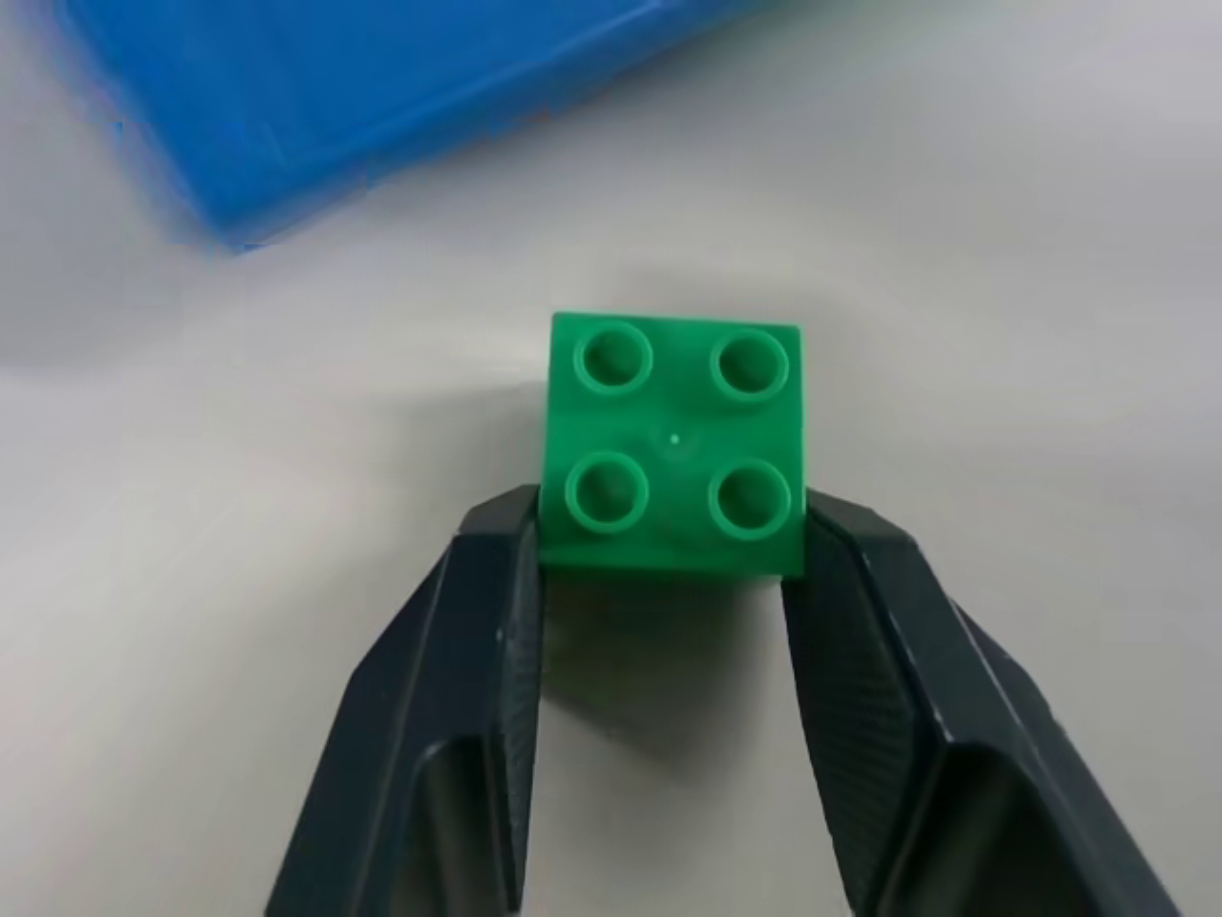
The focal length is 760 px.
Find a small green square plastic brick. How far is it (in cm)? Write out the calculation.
Pixel: (673, 459)
Edges: (547, 439), (802, 453)
Size in the image = √((802 − 547)² + (453 − 439)²) = 255 px
Actual size ≈ 3.0 cm
Depth = focal length × actual size ÷ size in the image = 760 × 3.0 ÷ 255 = 8.9 cm
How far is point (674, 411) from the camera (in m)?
0.089
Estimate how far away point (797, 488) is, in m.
0.087
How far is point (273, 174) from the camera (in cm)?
9.5
